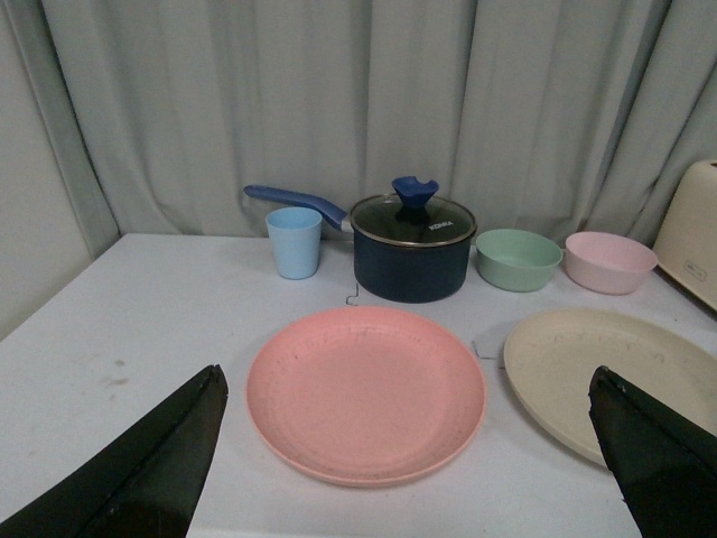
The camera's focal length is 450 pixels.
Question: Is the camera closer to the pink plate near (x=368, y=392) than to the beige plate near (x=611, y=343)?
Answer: Yes

